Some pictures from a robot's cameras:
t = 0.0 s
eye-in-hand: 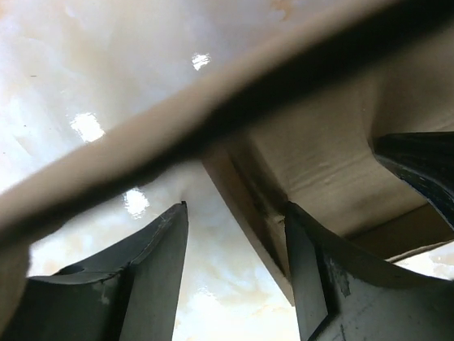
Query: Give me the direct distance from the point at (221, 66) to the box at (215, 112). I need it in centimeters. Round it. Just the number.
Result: 2
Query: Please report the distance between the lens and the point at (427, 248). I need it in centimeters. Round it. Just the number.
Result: 16
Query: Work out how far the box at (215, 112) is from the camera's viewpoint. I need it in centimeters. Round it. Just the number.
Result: 14
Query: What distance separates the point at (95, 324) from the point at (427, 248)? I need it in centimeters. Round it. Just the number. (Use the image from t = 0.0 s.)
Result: 16
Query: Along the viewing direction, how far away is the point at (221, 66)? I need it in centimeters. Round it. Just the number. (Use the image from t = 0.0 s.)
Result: 13
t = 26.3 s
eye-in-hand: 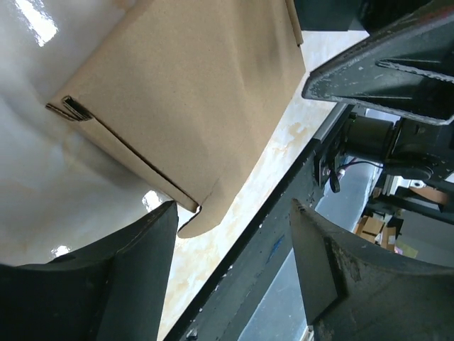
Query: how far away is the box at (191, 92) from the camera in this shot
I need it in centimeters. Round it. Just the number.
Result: 13
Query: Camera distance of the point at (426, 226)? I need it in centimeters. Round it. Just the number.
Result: 386
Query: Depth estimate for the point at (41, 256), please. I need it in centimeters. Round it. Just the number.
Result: 12
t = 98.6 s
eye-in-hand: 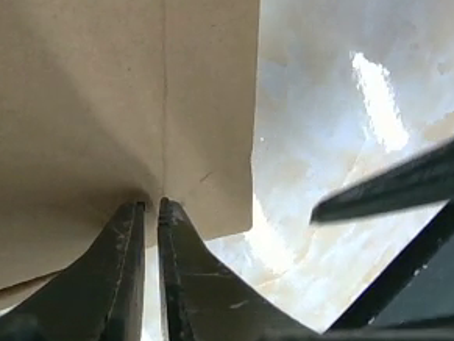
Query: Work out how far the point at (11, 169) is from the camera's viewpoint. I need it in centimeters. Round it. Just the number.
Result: 12
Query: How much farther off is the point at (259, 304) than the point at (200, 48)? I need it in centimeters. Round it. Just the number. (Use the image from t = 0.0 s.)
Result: 5
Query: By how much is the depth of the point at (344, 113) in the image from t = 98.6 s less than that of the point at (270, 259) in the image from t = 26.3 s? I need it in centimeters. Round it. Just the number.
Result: 10
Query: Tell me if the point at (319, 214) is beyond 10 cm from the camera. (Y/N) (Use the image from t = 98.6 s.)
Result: Y.
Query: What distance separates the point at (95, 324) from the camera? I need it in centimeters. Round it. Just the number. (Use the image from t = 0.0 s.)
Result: 6
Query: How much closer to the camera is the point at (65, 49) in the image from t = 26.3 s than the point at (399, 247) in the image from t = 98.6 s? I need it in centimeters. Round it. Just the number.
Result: 19
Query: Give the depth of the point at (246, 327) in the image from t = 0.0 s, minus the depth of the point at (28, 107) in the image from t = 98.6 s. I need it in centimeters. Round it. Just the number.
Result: 6
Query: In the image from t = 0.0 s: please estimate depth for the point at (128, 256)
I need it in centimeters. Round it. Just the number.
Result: 8
